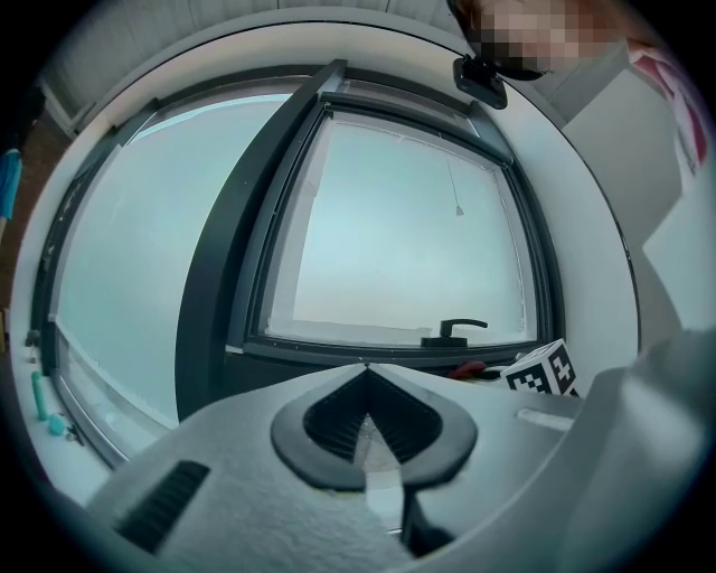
Work out how far the spot at (274, 275) is from the camera's viewpoint.
Answer: Roughly 0.33 m.
Can you estimate how far the spot at (435, 165) is from the spot at (274, 275)?
Answer: Roughly 0.64 m.
What's the depth of the spot at (435, 165) in this frame?
Answer: Roughly 0.51 m.
Depth of the spot at (327, 198) from the viewer?
Answer: Roughly 0.41 m.
